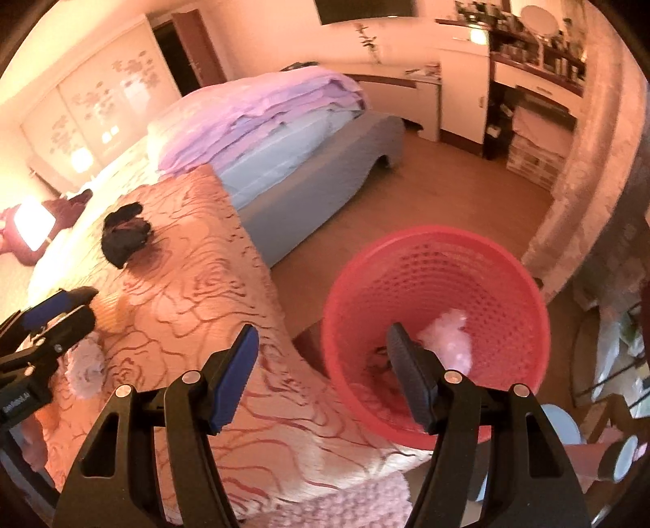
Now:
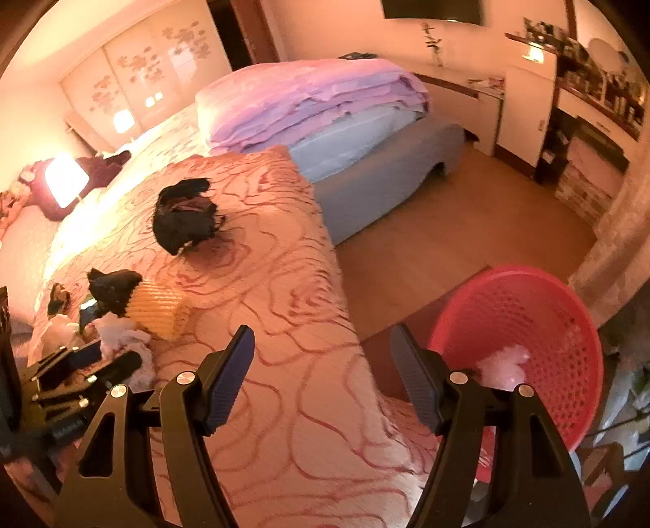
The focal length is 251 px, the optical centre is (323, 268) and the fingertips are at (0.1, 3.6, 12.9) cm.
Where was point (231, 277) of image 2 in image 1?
[158, 276]
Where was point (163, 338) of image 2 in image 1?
[110, 332]
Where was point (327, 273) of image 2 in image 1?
[227, 260]
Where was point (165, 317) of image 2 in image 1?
[110, 314]
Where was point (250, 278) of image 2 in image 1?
[169, 275]
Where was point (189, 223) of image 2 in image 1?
[124, 239]
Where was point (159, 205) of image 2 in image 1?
[104, 229]
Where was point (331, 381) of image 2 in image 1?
[219, 342]
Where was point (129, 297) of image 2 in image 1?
[87, 306]
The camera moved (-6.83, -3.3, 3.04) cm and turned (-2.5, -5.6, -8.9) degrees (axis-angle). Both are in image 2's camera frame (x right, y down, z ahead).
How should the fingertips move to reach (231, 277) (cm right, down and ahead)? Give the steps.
Same point in image 1: (158, 276)
Lens distortion: too large to triangulate
Depth: about 20.1 cm
Right of the camera: about -7.7 cm
Down from the camera: about 0.7 cm
From the fingertips = (right, down, depth) - fingertips = (-7.7, 0.7, 20.1) - (0.1, 3.6, 12.9) = (-7.8, -2.9, 7.2) cm
Between the fingers? no
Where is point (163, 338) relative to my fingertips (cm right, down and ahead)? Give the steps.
Same point in image 1: (110, 332)
Lens distortion: noticeable, but triangulation still works here
Without the rotation = (110, 332) rotated by (2.5, 5.6, 8.9) degrees = (145, 287)
Parallax in y = 287 - 338 = -51 px
Pixels from centre = 287 - 268 = 19 px
Depth = (focal length * move down - pixels from centre * move ahead) / parallax = (251 * (-3.3) - 19 * 3.04) / (-51) = (-828.3 - 57.76) / (-51) = -886.06 / (-51) = 17.4 cm
Right of the camera: about -13.4 cm
Down from the camera: about 5.9 cm
From the fingertips = (right, down, depth) - fingertips = (-13.4, 5.9, 17.4) - (0.1, 3.6, 12.9) = (-13.5, 2.3, 4.5) cm
Between the fingers? no
